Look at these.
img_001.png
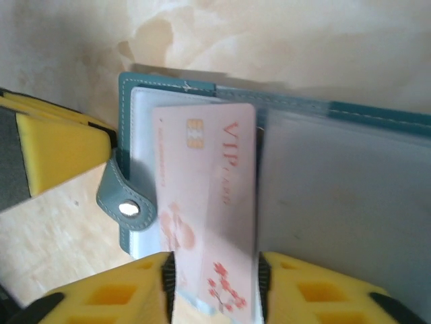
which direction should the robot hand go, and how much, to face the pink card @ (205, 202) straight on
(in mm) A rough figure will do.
5mm to the left, 12mm up
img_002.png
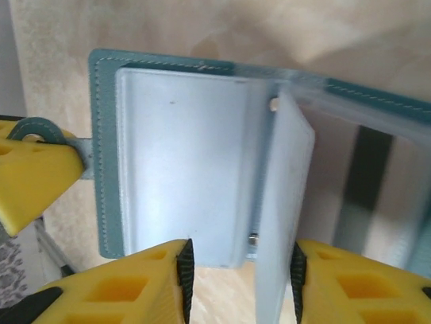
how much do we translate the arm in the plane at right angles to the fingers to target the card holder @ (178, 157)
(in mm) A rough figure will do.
27mm to the left, 7mm up
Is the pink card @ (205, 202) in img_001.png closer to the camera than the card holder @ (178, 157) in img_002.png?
Yes
